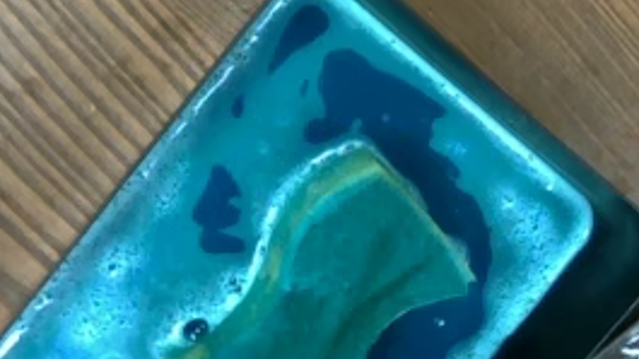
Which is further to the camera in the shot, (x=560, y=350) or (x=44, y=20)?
(x=560, y=350)

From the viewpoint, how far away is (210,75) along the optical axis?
28.7cm

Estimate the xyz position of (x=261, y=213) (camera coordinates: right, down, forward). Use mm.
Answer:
(-22, 12, 306)

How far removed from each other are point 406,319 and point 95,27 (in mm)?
170

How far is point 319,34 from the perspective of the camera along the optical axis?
0.287 metres

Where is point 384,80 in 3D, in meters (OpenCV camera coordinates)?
(0.025, -0.038, 0.297)

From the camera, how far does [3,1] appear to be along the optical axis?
0.266 metres

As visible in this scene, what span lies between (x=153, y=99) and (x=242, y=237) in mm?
64

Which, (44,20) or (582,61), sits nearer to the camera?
(44,20)

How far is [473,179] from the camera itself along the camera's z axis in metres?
0.317

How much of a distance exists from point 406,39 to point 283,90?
0.050m

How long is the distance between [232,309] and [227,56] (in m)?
0.100

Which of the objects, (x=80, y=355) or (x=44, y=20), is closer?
(x=44, y=20)

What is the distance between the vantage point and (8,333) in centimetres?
30.5

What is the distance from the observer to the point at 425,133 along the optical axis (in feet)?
1.007

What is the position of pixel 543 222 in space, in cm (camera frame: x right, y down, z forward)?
(9.3, 1.8, 32.8)

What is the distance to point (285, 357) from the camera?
0.303 m

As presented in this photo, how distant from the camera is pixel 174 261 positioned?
0.307 meters

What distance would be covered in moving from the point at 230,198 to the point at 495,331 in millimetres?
128

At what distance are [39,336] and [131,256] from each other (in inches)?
1.83

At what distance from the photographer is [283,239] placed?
0.991 feet
